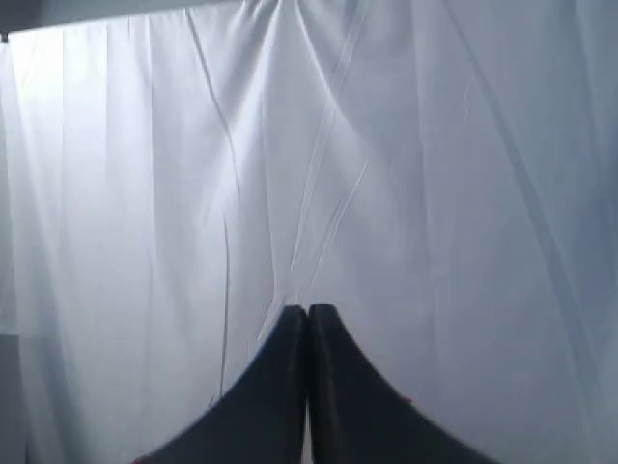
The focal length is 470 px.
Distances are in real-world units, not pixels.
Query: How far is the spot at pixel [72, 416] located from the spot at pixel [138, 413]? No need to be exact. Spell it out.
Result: one hundred seventy-nine millimetres
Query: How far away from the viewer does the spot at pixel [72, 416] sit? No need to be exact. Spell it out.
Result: one thousand sixteen millimetres
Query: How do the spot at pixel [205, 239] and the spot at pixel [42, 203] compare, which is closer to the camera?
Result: the spot at pixel [205, 239]
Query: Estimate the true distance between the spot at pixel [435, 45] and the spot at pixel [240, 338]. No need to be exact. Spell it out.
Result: six hundred twenty-six millimetres
